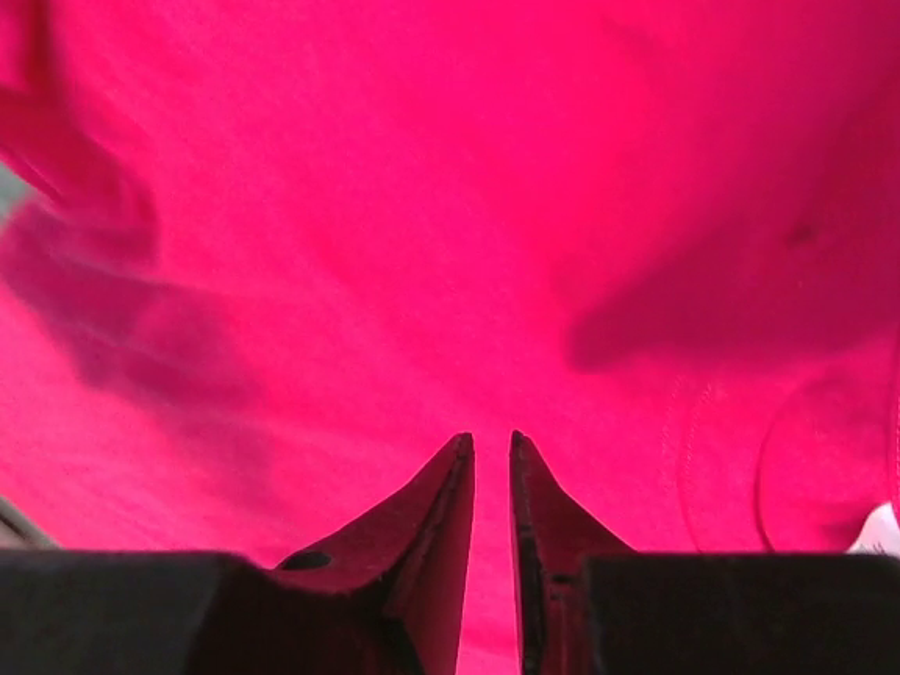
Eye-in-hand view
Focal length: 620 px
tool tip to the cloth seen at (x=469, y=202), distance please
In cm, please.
5.9 centimetres
